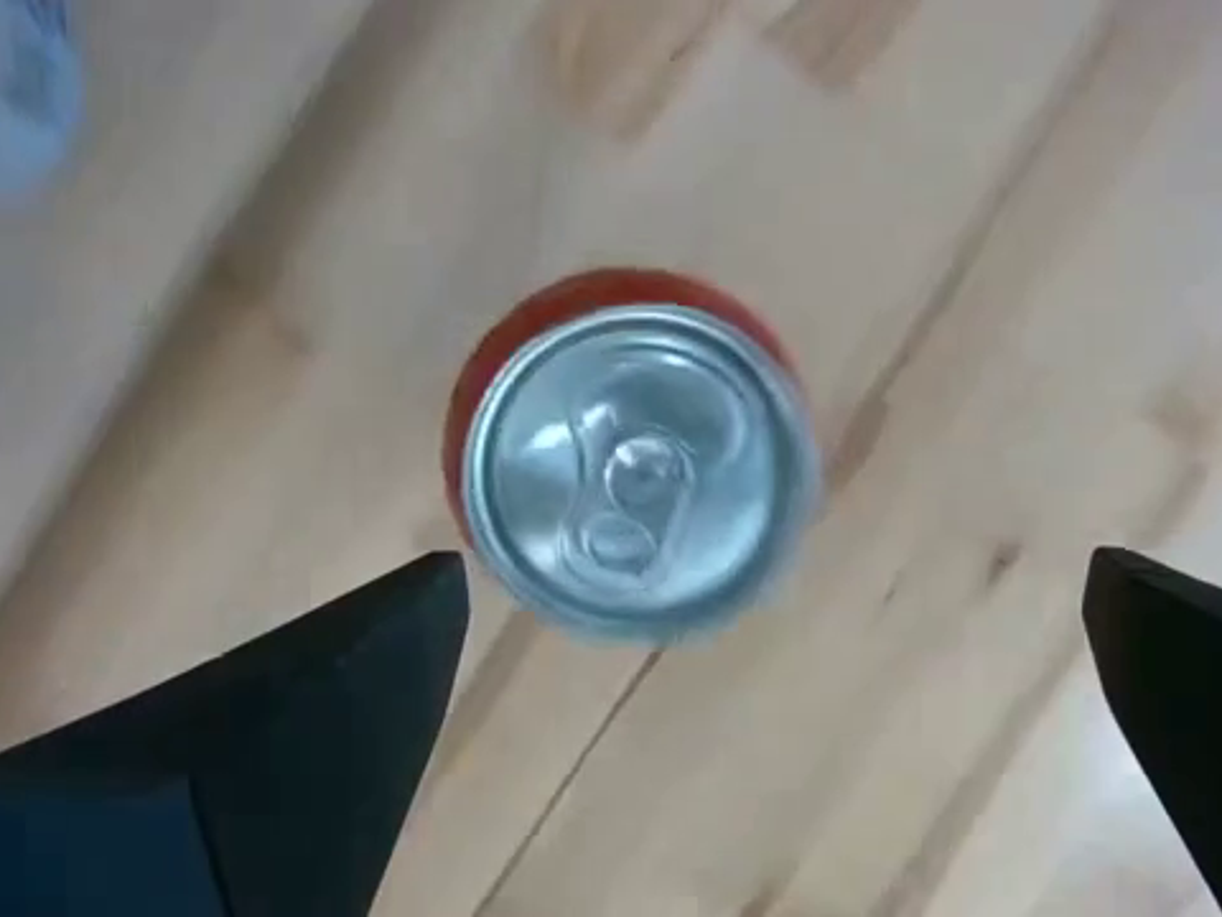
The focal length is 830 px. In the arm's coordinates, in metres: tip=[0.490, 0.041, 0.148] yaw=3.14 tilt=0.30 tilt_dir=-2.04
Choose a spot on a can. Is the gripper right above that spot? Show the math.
Can: at (630, 457)
Where the gripper would land: (751, 561)
Gap right in the image ≈ -0.020 m
Gap up in the image ≈ 0.017 m
Image right, in the arm's axes = (cos(yaw), sin(yaw)) = (cos(3.14), sin(3.14)) = (-1.000, 0.002)
Image up, in the arm's axes = (-sin(yaw), cos(yaw)) = (-0.002, -1.000)
Move = gap right · image right + gap up · image up = -0.020 · (-1.000, 0.002) + 0.017 · (-0.002, -1.000) = (0.020, -0.017) m
Target = tip + move = (0.490, 0.041) + (0.020, -0.017) = (0.510, 0.024) m
Length of the move = √(0.020² + (-0.017)²) = 0.026 m
Lined up (within 0.02 m)? 0.026 ≥ 0.02, so no
